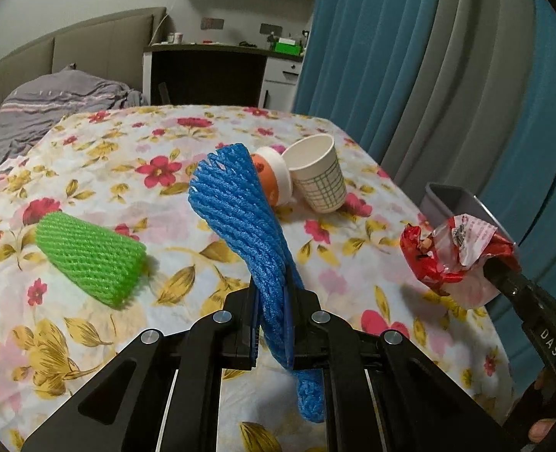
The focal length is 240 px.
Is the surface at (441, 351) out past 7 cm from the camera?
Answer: Yes.
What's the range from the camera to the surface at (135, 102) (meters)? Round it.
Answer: 0.99 m.
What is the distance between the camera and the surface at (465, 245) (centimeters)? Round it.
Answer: 13 cm.
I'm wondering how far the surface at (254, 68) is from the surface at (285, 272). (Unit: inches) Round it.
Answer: 57 in.
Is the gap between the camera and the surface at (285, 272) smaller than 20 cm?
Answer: Yes.
